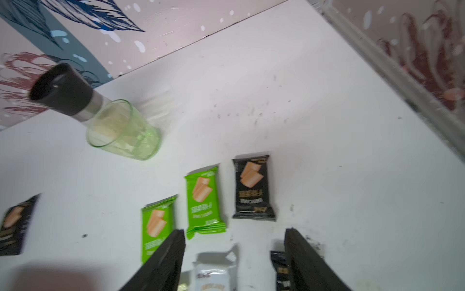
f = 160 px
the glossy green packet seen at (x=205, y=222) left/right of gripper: left
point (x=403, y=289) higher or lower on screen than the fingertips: lower
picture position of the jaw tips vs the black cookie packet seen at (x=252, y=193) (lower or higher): lower
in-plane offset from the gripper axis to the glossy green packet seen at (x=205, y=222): left 0.03m, down 0.09m
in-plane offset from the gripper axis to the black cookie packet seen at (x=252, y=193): right 0.02m, down 0.06m
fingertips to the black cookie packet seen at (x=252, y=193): 0.11m
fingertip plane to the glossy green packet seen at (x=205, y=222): 0.08m
